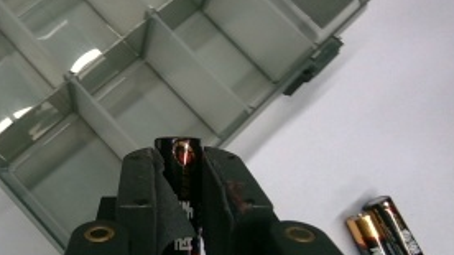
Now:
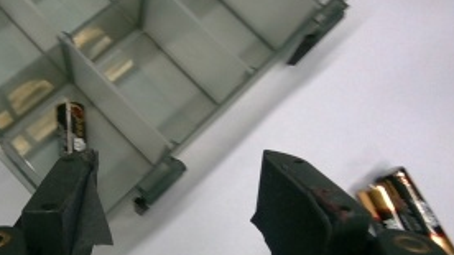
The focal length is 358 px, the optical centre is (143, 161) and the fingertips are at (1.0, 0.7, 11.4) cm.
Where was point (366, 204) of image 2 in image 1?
[354, 231]
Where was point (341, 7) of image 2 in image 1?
[336, 45]
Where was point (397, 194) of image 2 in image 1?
[383, 223]
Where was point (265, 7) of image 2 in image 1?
[263, 40]
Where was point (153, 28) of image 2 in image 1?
[155, 59]
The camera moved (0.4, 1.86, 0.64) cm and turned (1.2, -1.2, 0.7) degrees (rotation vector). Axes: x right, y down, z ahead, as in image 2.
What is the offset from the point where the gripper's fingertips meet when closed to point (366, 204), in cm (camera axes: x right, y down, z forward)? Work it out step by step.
Same point in image 1: (354, 231)
Lens distortion: small
Without the rotation = (354, 231) rotated by (-1.2, 1.2, -0.7) degrees = (366, 237)
Disparity in y = 237 - 204 = 33 px
Pixels from centre = 237 - 161 = 76 px
Depth = (focal length * move down - pixels from centre * move ahead) / disparity = (358 * 1.86 - 76 * 0.64) / 33 = (665.88 - 48.64) / 33 = 617.24 / 33 = 18.7 cm
Right of the camera = (x - centre x) * depth / focal length = (366 - 143) * 18.7 / 358 = 11.6 cm
Down from the camera = (y - centre y) * depth / focal length = (204 - 161) * 18.7 / 358 = 2.2 cm
From the fingertips = (right, down, depth) - fingertips = (11.6, 2.2, 18.7) - (1.0, 0.7, 11.4) = (10.6, 1.5, 7.3) cm
Is that point where the fingertips would close? no
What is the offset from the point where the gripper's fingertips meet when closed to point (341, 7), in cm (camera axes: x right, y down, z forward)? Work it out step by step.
Same point in image 1: (336, 45)
Lens distortion: small
Without the rotation = (336, 45) rotated by (-1.2, 1.2, -0.7) degrees = (343, 50)
Disparity in y = 50 - 7 = 43 px
Pixels from centre = 50 - 161 = -111 px
Depth = (focal length * move down - pixels from centre * move ahead) / disparity = (358 * 1.86 - (-111) * 0.64) / 43 = (665.88 - (-71.04)) / 43 = 736.92 / 43 = 17.1 cm
Right of the camera: about 9.5 cm
Down from the camera: about -7.5 cm
From the fingertips = (right, down, depth) - fingertips = (9.5, -7.5, 17.1) - (1.0, 0.7, 11.4) = (8.5, -8.2, 5.7) cm
Is that point where the fingertips would close? no
